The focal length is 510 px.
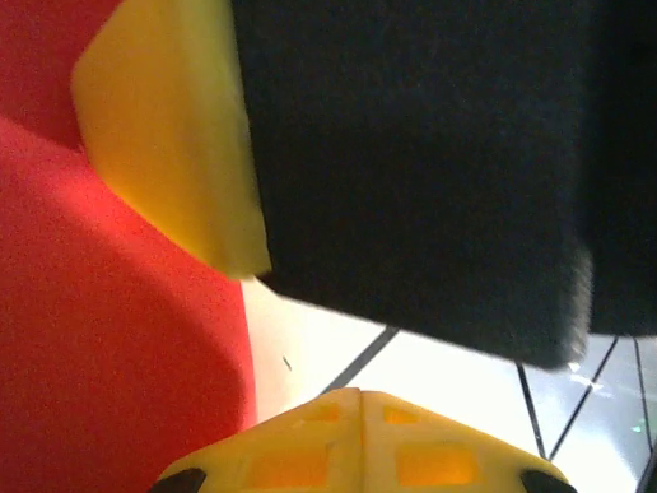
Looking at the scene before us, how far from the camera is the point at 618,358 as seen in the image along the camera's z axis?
9.19 inches

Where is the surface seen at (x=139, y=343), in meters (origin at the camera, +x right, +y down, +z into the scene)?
(-0.030, 0.016, 0.083)

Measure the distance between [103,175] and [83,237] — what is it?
11mm

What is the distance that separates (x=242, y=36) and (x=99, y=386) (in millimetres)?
60

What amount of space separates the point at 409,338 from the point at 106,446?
0.074 m

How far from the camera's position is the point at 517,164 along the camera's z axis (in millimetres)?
45

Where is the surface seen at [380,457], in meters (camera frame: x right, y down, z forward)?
(0.007, 0.028, 0.068)

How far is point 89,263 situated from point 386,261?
4.9 cm

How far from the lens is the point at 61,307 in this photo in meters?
0.075

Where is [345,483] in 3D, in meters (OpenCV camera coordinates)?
(0.002, 0.029, 0.062)

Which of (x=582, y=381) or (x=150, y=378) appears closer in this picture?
(x=150, y=378)

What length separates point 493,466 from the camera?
65 millimetres

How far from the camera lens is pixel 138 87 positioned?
0.055 meters

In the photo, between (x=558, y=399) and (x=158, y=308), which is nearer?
(x=158, y=308)

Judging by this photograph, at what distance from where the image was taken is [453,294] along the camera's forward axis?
5.1cm

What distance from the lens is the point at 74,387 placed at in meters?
0.077

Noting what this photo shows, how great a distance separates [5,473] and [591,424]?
0.724 ft

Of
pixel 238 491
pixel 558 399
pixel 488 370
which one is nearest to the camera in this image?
pixel 238 491

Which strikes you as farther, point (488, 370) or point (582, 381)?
point (582, 381)

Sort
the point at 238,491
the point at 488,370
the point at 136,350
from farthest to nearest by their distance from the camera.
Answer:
the point at 488,370, the point at 136,350, the point at 238,491

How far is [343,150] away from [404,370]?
93mm

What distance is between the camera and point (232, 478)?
64 mm

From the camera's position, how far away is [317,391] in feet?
0.358
